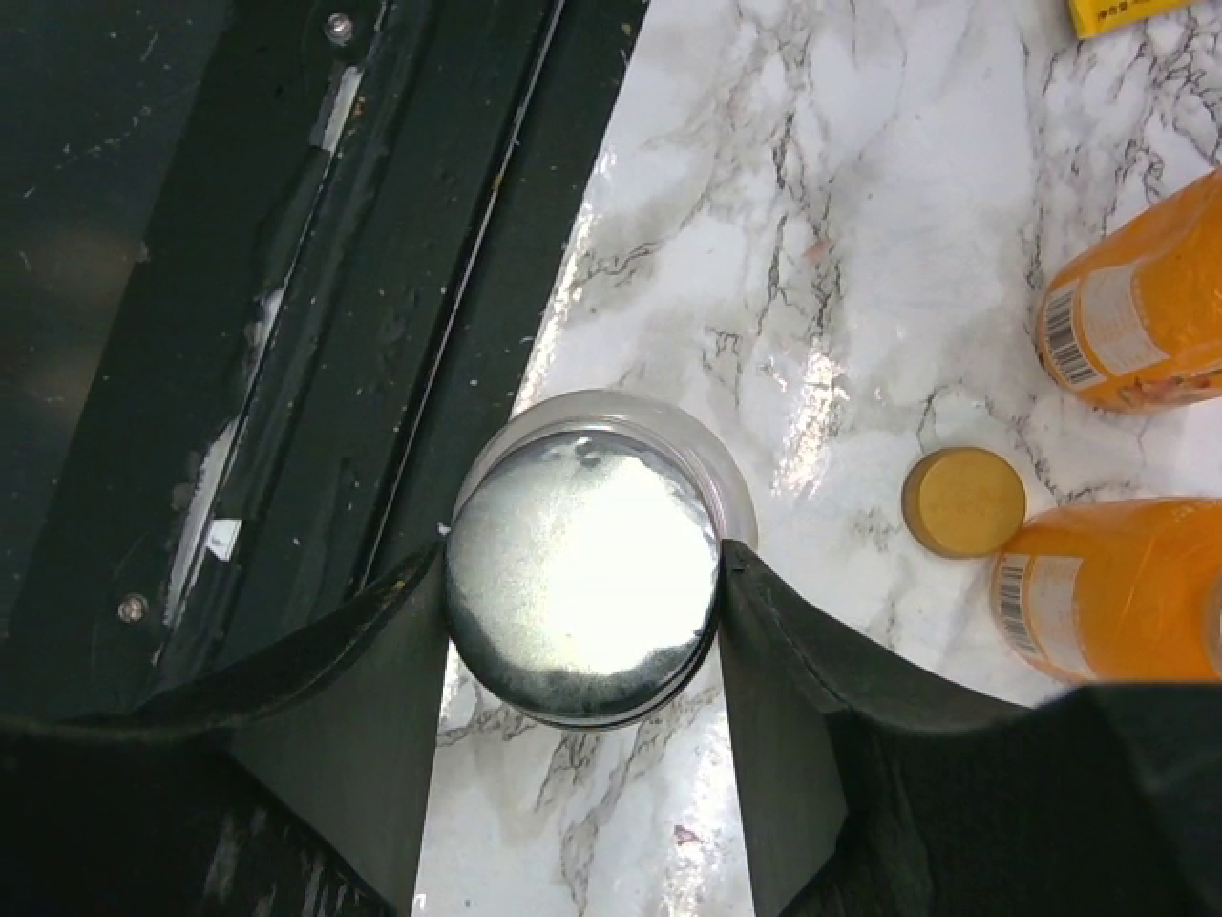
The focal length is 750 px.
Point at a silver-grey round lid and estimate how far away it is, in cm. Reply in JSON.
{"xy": [583, 553], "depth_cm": 13.3}
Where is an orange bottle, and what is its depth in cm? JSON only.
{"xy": [1104, 593], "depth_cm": 20.0}
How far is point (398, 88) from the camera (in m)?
0.297
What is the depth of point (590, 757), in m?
0.272
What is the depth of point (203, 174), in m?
0.296
